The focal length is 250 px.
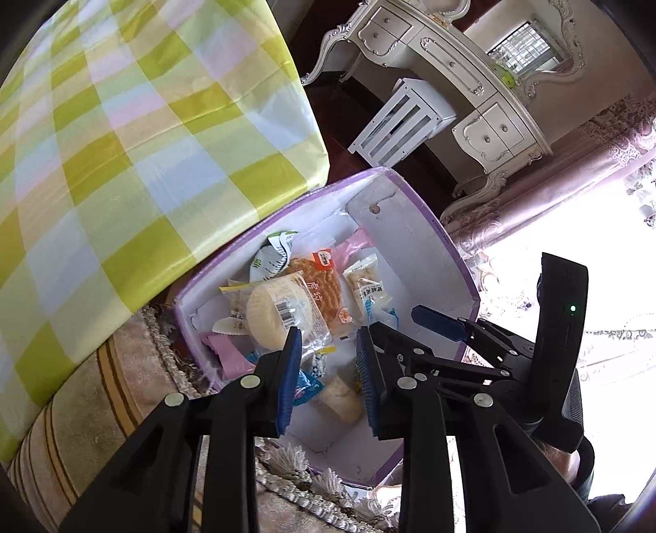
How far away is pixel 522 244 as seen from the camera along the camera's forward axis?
893mm

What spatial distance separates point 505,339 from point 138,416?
0.259 m

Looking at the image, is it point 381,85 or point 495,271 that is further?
point 381,85

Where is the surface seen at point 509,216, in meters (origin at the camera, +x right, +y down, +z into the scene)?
(0.776, -0.242, 0.869)

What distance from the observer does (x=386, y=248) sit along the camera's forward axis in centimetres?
39.7

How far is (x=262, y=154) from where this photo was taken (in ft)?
0.626

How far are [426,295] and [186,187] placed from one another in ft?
1.205

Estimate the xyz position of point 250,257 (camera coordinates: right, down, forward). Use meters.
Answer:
(-0.082, -0.016, 0.255)

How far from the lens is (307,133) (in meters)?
0.211

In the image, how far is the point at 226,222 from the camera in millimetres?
161

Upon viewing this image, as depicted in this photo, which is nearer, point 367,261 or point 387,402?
point 387,402

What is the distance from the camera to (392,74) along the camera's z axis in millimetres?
1232

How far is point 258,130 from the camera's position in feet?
0.644

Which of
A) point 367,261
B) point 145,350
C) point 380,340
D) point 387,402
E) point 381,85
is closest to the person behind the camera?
point 387,402

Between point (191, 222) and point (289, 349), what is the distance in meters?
0.112

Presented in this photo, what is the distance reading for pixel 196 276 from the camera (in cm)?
16.3

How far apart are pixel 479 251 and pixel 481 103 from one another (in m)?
0.713

